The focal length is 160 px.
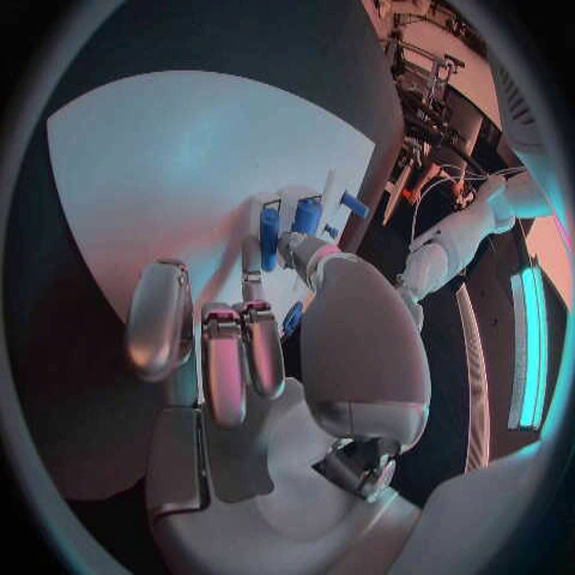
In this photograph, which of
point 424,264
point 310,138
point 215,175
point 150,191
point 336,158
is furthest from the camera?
point 424,264

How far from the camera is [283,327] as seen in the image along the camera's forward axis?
365 mm

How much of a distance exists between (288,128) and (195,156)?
0.239 feet

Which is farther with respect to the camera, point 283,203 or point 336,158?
point 336,158

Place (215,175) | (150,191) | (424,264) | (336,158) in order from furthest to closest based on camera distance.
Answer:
(424,264)
(336,158)
(215,175)
(150,191)

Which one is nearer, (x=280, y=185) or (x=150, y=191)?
(x=150, y=191)

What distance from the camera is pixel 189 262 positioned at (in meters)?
0.101

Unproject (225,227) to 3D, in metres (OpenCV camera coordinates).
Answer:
(-0.043, -0.034, 0.111)

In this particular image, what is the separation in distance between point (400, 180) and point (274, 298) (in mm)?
1602

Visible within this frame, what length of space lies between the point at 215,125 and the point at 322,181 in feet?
0.459

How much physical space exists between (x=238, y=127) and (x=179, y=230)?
0.062 metres

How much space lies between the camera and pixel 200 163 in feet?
0.240

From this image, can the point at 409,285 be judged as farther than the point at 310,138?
Yes

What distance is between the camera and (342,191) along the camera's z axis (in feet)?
0.740

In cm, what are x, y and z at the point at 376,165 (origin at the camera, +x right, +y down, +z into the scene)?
(22.9, -23.8, 32.0)

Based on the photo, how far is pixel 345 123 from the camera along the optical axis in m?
0.147

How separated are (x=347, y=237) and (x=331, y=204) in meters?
0.254

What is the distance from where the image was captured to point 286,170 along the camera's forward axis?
126 mm

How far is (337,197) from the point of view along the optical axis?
220mm

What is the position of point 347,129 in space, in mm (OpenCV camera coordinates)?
(79, -155, 156)

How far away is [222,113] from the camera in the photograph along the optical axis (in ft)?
0.214

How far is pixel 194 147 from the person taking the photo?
6.6 cm
